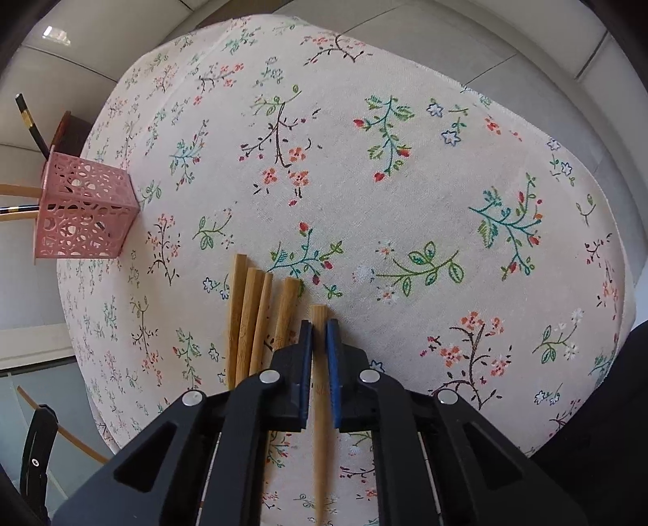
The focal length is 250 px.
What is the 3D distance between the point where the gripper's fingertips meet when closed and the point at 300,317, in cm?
1.6

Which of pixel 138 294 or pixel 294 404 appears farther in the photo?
pixel 138 294

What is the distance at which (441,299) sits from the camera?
110 millimetres

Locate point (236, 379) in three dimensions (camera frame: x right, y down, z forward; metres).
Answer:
(-0.052, 0.070, 0.139)

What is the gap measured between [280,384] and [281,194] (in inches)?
3.93

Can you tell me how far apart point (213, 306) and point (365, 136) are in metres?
0.138

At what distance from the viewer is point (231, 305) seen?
0.457ft

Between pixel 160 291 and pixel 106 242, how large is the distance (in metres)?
0.086

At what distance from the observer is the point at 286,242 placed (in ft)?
0.441

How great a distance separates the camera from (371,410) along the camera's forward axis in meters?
0.069

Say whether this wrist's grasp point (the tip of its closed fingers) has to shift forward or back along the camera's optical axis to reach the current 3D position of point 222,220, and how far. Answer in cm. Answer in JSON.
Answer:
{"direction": "forward", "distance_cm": 1.9}

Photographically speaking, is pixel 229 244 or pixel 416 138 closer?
pixel 416 138

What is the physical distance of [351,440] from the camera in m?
0.123

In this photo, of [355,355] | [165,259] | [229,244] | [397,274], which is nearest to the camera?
[355,355]

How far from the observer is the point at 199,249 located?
15.5 centimetres

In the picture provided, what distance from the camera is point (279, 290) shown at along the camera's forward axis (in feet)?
0.444

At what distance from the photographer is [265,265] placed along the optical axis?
5.46 inches

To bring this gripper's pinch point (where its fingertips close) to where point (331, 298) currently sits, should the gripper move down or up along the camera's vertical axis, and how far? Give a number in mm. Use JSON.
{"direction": "up", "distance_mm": 21}

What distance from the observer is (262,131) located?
13.9cm

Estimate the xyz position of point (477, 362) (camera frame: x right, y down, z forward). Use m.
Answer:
(0.081, 0.049, 0.103)

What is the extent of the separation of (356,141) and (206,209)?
0.105 meters

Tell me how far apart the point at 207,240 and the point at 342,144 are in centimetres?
10.3

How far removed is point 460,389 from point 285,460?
12.7cm

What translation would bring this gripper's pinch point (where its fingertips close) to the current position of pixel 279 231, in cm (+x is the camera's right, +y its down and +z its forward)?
(-2.3, -5.6, 0.6)

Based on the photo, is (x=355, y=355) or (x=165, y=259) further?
(x=165, y=259)

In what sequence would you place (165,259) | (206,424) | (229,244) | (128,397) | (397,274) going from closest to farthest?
(206,424), (397,274), (229,244), (165,259), (128,397)

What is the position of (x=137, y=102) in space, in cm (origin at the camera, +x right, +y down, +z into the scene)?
(-23.1, -20.8, 19.9)
